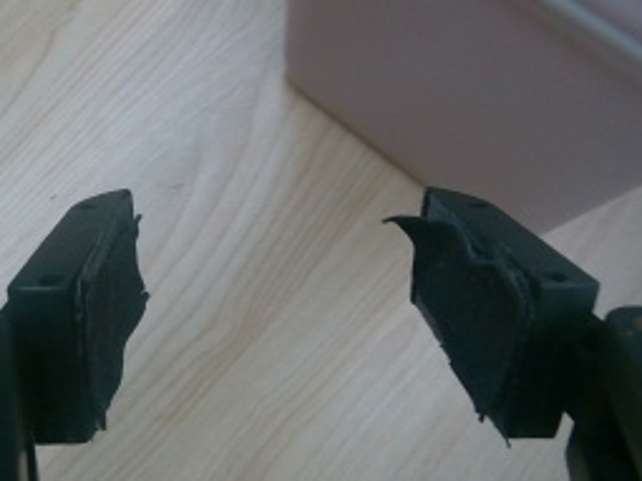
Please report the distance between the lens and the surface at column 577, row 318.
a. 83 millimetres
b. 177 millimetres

a.

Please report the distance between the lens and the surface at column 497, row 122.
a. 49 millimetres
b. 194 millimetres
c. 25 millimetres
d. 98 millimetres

b.

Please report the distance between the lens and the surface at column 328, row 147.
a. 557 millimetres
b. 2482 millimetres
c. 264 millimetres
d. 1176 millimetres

c.

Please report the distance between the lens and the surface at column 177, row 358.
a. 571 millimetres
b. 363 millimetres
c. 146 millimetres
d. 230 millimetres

d.

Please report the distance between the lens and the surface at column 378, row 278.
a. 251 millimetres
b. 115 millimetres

a.

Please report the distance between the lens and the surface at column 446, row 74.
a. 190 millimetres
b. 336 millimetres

a.

